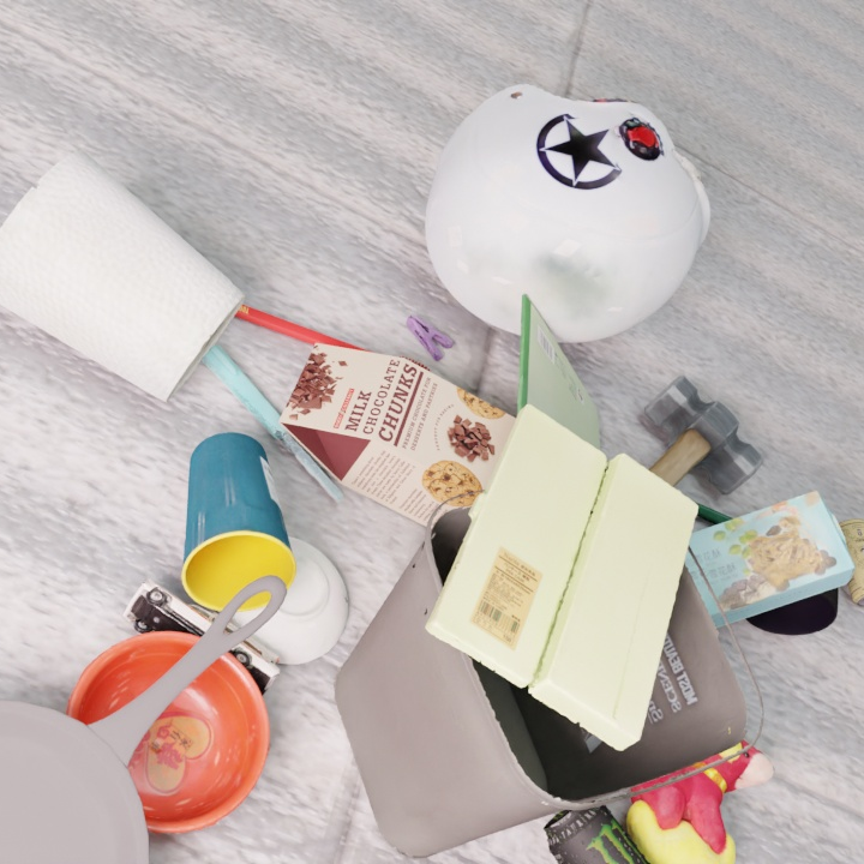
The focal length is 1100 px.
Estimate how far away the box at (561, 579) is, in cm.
65.5
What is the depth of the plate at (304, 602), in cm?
81.7
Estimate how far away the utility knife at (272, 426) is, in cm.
90.1
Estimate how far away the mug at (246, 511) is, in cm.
79.5
